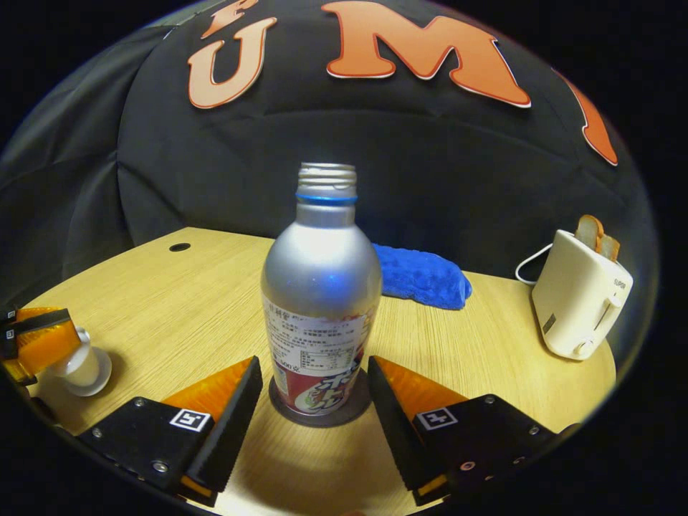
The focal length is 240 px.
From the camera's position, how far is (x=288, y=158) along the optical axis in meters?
0.351

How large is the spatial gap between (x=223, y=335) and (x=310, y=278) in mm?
178

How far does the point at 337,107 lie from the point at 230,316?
1.186 feet

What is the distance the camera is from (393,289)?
0.300 metres

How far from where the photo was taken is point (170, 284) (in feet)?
0.861

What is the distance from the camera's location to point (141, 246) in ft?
1.251

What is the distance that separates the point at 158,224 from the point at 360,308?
66.9cm

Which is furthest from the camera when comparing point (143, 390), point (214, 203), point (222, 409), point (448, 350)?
point (214, 203)

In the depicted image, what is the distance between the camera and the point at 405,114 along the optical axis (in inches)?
10.43

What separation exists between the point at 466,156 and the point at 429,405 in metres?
0.348

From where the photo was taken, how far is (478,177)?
0.291 meters

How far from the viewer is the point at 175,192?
1.415 ft

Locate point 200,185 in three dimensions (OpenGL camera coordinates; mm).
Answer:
(-314, 190, -417)

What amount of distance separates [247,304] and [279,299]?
7.67 inches

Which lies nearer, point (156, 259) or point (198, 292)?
point (198, 292)

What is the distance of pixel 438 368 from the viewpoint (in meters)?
0.185

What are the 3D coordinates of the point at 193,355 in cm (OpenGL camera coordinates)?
(-13.7, -10.4, -16.3)

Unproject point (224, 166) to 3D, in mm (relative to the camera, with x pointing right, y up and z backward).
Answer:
(-233, 213, -384)

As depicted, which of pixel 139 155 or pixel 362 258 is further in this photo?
pixel 139 155

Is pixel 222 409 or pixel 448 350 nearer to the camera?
pixel 222 409

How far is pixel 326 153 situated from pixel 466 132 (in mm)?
225

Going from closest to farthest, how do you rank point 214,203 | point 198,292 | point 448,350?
point 448,350
point 198,292
point 214,203

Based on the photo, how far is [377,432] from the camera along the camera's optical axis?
0.392 ft
